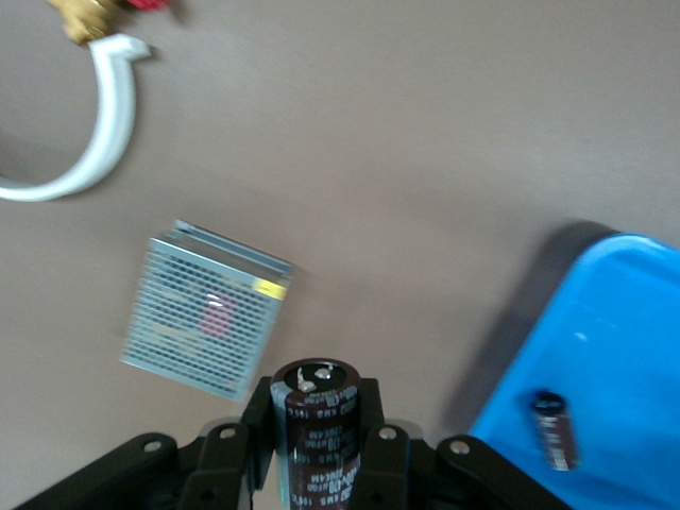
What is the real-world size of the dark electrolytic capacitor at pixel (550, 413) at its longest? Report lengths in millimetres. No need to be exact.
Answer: Somewhere around 68 millimeters.
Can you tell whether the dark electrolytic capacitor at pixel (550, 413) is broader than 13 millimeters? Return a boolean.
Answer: True
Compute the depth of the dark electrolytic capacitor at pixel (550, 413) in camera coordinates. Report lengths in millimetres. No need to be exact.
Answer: 342 millimeters.
